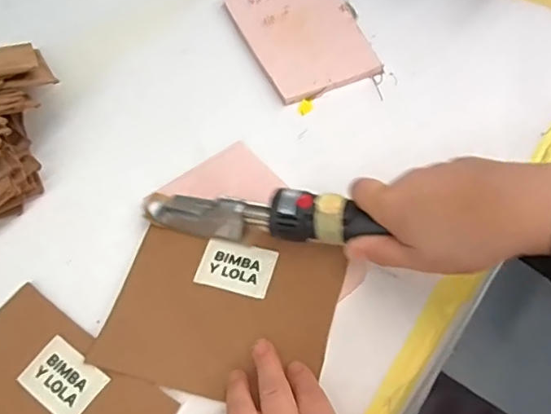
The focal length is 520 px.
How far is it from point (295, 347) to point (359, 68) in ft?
0.940

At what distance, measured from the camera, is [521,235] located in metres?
0.283

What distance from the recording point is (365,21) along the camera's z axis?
55.9 cm

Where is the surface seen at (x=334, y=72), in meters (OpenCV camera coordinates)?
(0.059, -0.131, 0.519)

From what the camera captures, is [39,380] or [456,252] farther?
[39,380]

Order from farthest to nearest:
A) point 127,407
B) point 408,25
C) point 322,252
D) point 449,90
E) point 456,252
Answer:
point 408,25 → point 449,90 → point 322,252 → point 127,407 → point 456,252

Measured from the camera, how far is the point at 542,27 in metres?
0.526

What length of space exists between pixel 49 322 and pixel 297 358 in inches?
7.66

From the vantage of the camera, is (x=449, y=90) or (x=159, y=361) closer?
(x=159, y=361)

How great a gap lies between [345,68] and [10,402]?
0.405 meters

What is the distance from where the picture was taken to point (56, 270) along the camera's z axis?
0.440m

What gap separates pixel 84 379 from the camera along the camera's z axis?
379 mm

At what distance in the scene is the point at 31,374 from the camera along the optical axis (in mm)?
384

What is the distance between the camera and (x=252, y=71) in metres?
0.532

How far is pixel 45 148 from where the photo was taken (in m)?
0.511

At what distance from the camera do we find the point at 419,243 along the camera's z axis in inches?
12.55

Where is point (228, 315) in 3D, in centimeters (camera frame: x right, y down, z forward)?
(-3.5, 8.3, 39.2)

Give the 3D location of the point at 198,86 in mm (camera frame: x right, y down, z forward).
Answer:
(-75, -118, 534)

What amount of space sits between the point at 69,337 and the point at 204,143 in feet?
0.673

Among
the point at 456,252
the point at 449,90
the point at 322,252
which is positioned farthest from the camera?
the point at 449,90

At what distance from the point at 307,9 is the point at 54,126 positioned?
28.7 cm

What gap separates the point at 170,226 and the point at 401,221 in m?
0.199

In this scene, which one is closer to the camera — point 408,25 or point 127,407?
point 127,407
